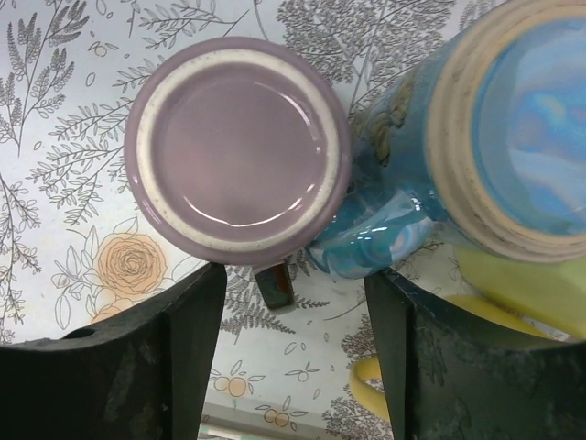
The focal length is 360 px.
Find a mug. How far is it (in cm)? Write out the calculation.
Location: (236, 137)
Opposite edges: (141, 88), (333, 214)
Span in pixels = √((333 - 141)² + (214 - 88)²) = 230 px
Physical span ≈ 7.9 cm
Depth = focal length · physical span / span in pixels = 360 · 7.9 / 230 = 12.4 cm
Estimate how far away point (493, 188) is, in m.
0.104
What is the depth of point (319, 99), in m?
0.125
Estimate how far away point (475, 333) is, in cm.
7.3
